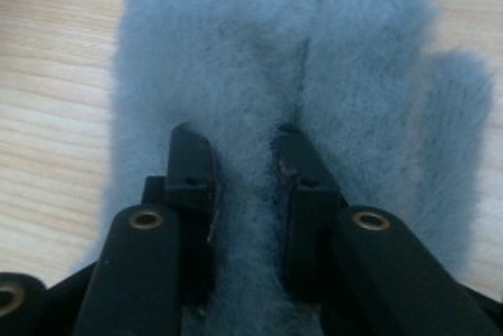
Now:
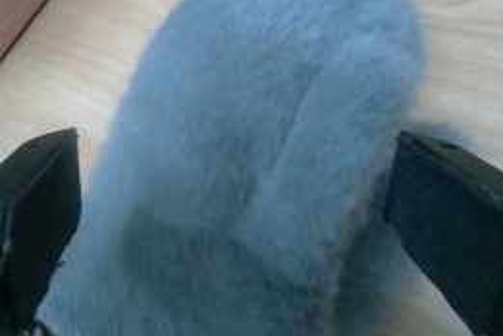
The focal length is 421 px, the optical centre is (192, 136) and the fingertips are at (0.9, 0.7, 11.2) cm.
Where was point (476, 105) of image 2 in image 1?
[473, 27]
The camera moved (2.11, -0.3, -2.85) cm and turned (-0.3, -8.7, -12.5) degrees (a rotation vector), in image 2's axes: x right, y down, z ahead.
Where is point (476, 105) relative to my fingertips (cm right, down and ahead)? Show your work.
In image 1: (473, 27)
Lens distortion: small
With the camera's turn undone = (473, 27) rotated by (0.3, 8.7, 12.5) degrees = (597, 90)
Parallax in x = 597 - 476 = 121 px
Pixels from centre = 597 - 192 = 405 px
Depth = (focal length * move right - pixels from centre * move ahead) / parallax = (421 * 2.11 - 405 * (-2.85)) / 121 = (888.31 - (-1154.25)) / 121 = 2042.56 / 121 = 16.9 cm
Right of the camera: about 11.6 cm
Down from the camera: about -1.3 cm
Offset = (right, down, depth) - fingertips = (11.6, -1.3, 16.9) - (0.9, 0.7, 11.2) = (10.7, -2.0, 5.7) cm
If I closed now, would that point be between the fingertips? no
